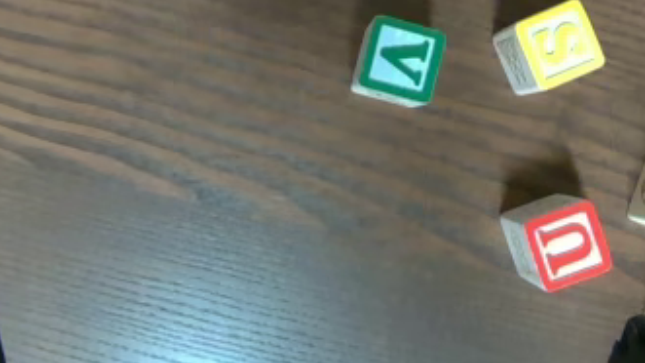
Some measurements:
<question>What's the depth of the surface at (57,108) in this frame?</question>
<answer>Roughly 0.279m</answer>
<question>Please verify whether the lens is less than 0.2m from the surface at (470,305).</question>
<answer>No</answer>
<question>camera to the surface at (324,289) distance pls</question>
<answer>Roughly 0.290m</answer>
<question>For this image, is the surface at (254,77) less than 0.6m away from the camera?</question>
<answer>Yes</answer>
